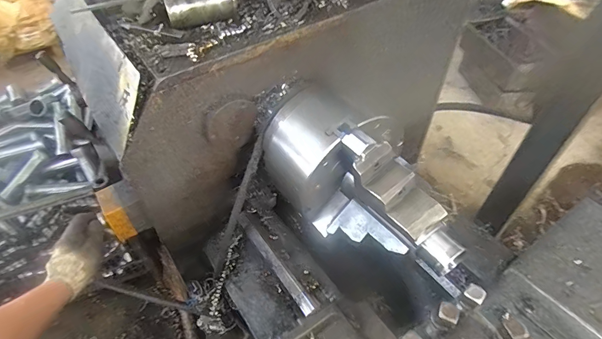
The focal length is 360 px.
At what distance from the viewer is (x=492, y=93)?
216.0 cm

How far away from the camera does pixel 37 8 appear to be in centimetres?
217.4

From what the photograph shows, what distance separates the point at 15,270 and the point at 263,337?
100.2 centimetres

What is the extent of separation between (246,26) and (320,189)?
11.05 inches

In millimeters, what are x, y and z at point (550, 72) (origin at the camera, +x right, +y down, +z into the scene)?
(1323, -517, 2030)

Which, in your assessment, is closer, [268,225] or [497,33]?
[268,225]

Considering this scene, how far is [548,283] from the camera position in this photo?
0.522 m

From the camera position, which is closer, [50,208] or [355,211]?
[355,211]

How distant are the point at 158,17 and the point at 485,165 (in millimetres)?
1858

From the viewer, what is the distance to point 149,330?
132.6 cm

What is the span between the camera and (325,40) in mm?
623

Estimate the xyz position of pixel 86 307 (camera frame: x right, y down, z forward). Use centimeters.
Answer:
(-86.5, 55.5, 136.6)

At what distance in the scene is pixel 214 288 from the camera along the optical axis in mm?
701

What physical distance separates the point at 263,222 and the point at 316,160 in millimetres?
245

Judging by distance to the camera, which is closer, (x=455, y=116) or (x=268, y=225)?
(x=268, y=225)

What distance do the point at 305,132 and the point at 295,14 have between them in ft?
0.667

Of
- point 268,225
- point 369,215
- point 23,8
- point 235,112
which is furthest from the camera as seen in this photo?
point 23,8

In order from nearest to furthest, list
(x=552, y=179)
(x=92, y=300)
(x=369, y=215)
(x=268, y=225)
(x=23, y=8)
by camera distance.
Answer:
(x=369, y=215)
(x=268, y=225)
(x=92, y=300)
(x=552, y=179)
(x=23, y=8)

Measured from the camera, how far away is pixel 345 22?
624mm

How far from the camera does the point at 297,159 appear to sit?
0.524 metres

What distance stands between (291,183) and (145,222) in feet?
0.977

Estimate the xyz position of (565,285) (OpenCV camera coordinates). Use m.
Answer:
(0.366, 0.161, 0.520)

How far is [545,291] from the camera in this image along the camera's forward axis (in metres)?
0.518
